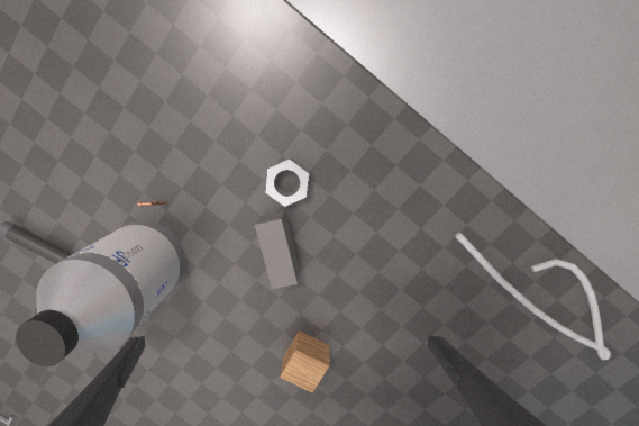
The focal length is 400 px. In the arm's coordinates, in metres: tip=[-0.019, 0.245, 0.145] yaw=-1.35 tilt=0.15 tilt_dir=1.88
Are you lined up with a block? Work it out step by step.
Block: at (277, 250)
Where the gripper would land: (309, 217)
Error right in the picture ~ -0.023 m
Error up in the picture ~ -0.019 m
Picture right, in the arm's axes = (cos(yaw), sin(yaw)) = (cos(-1.35), sin(-1.35)) = (0.219, -0.976)
Picture up, in the arm's axes = (-sin(yaw), cos(yaw)) = (0.976, 0.219)
Move = error right * picture right + error up * picture up = -0.023 * (0.219, -0.976) + (-0.019) * (0.976, 0.219) = (-0.024, 0.018) m
New position = tip + move = (-0.019, 0.245) + (-0.024, 0.018) = (-0.043, 0.263) m
Length of the move = sqrt((-0.024)**2 + 0.018**2) = 0.030 m
Lined up (within 0.02 m)? 0.030 >= 0.02, so no
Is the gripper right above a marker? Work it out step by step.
Marker: at (33, 242)
Where the gripper would land: (309, 217)
Error right in the picture ~ -0.247 m
Error up in the picture ~ -0.029 m
Picture right, in the arm's axes = (cos(yaw), sin(yaw)) = (cos(-1.35), sin(-1.35)) = (0.219, -0.976)
Picture up, in the arm's axes = (-sin(yaw), cos(yaw)) = (0.976, 0.219)
Move = error right * picture right + error up * picture up = -0.247 * (0.219, -0.976) + (-0.029) * (0.976, 0.219) = (-0.082, 0.235) m
New position = tip + move = (-0.019, 0.245) + (-0.082, 0.235) = (-0.101, 0.480) m
Length of the move = sqrt((-0.082)**2 + 0.235**2) = 0.249 m
Lined up (within 0.02 m)? 0.249 >= 0.02, so no
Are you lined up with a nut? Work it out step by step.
Nut: at (277, 191)
Where the gripper would land: (309, 217)
Error right in the picture ~ -0.025 m
Error up in the picture ~ 0.024 m
Picture right, in the arm's axes = (cos(yaw), sin(yaw)) = (cos(-1.35), sin(-1.35)) = (0.219, -0.976)
Picture up, in the arm's axes = (-sin(yaw), cos(yaw)) = (0.976, 0.219)
Move = error right * picture right + error up * picture up = -0.025 * (0.219, -0.976) + 0.024 * (0.976, 0.219) = (0.018, 0.030) m
New position = tip + move = (-0.019, 0.245) + (0.018, 0.030) = (-0.001, 0.275) m
Length of the move = sqrt(0.018**2 + 0.030**2) = 0.035 m
Lined up (within 0.02 m)? 0.035 >= 0.02, so no
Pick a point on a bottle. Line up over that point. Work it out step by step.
Bottle: at (101, 293)
Where the gripper would land: (309, 217)
Error right in the picture ~ -0.125 m
Error up in the picture ~ -0.025 m
Picture right, in the arm's axes = (cos(yaw), sin(yaw)) = (cos(-1.35), sin(-1.35)) = (0.219, -0.976)
Picture up, in the arm's axes = (-sin(yaw), cos(yaw)) = (0.976, 0.219)
Move = error right * picture right + error up * picture up = -0.125 * (0.219, -0.976) + (-0.025) * (0.976, 0.219) = (-0.052, 0.117) m
New position = tip + move = (-0.019, 0.245) + (-0.052, 0.117) = (-0.071, 0.362) m
Length of the move = sqrt((-0.052)**2 + 0.117**2) = 0.128 m
Lined up already (within 0.02 m)? 0.128 >= 0.02, so no
